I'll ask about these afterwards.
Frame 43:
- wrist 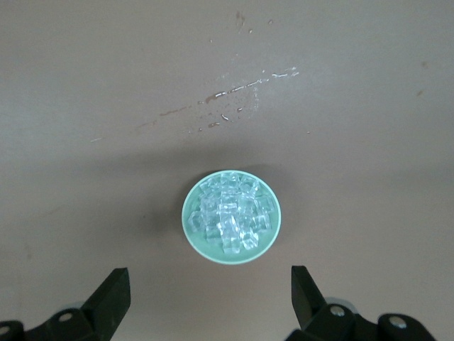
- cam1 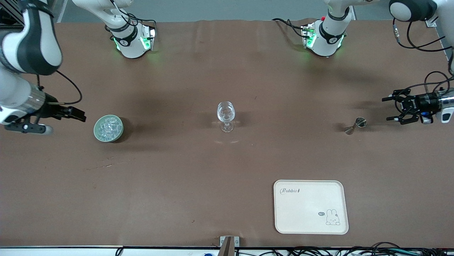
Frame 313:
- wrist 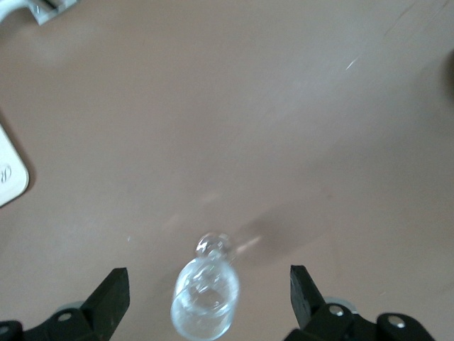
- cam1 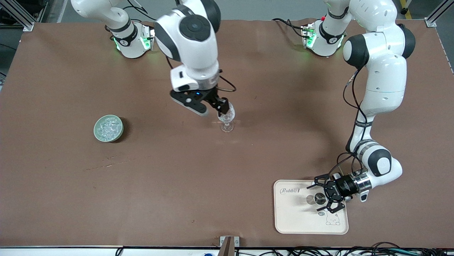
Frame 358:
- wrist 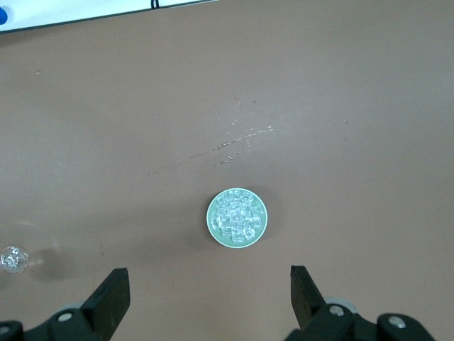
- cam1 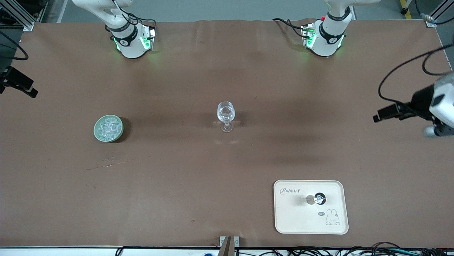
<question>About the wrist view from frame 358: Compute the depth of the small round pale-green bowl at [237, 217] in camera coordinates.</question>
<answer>61.8 centimeters</answer>
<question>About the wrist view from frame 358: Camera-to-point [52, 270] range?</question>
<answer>67.0 centimeters</answer>
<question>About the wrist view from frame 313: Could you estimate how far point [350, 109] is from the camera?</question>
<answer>46.3 centimeters</answer>
